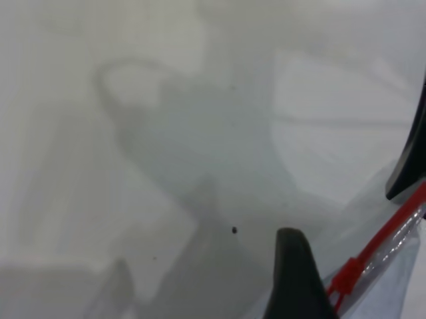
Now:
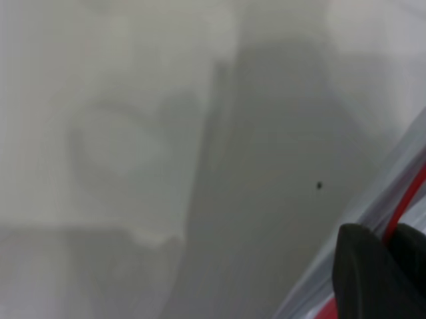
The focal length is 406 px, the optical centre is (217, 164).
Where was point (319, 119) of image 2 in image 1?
[229, 173]
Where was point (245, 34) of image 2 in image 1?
[148, 97]
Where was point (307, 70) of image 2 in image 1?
[214, 126]
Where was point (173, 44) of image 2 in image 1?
[71, 115]
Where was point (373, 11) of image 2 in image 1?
[275, 62]
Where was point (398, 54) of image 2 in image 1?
[303, 101]
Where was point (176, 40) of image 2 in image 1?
[75, 111]
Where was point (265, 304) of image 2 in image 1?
out of view
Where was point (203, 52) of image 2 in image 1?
[104, 119]
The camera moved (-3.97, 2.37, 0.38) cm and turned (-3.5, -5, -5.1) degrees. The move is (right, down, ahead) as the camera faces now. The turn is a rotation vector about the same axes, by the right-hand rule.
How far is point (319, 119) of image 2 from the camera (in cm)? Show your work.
Same point in image 1: (229, 173)
Lens distortion: small
With the camera's turn undone = (229, 173) rotated by (3.5, 5, 5.1) degrees = (265, 151)
Disparity in x = 265 - 319 = -54 px
Pixels from centre = 265 - 217 = 48 px
Depth = (focal length × move right - pixels from centre × move ahead) / disparity = (406 × (-3.97) - 48 × 0.38) / (-54) = (-1611.82 - 18.24) / (-54) = -1630.06 / (-54) = 30.2 cm
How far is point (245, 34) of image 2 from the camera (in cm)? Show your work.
Same point in image 1: (148, 97)
Lens distortion: small
With the camera's turn undone = (148, 97) rotated by (3.5, 5, 5.1) degrees = (191, 68)
Disparity in x = 191 - 245 = -54 px
Pixels from centre = 191 - 217 = -26 px
Depth = (focal length × move right - pixels from centre × move ahead) / disparity = (406 × (-3.97) - (-26) × 0.38) / (-54) = (-1611.82 - (-9.88)) / (-54) = -1601.94 / (-54) = 29.7 cm
